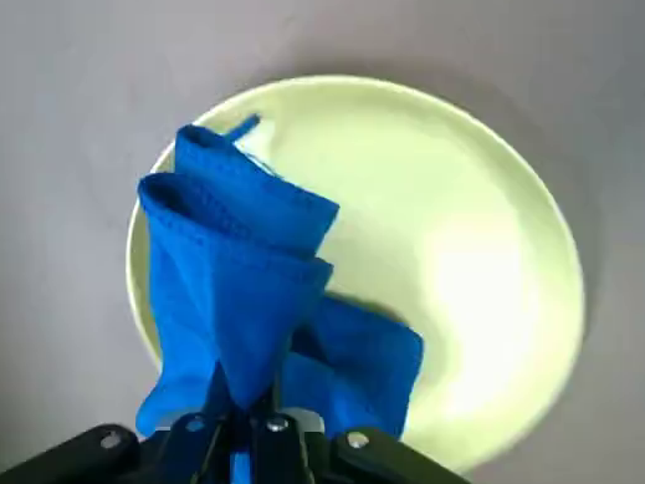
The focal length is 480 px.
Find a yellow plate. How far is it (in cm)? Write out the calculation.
Location: (450, 234)
Opposite edges: (339, 291), (529, 167)
Apparent size = √((529 − 339)² + (291 − 167)²) = 227 px
Actual size ≈ 8.7 cm
Depth = focal length × actual size / apparent size = 480 × 8.7 / 227 = 18.4 cm
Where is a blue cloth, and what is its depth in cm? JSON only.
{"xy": [240, 278], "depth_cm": 13.5}
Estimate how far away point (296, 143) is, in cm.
18.7
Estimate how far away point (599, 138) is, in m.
0.166
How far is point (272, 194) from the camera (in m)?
0.137
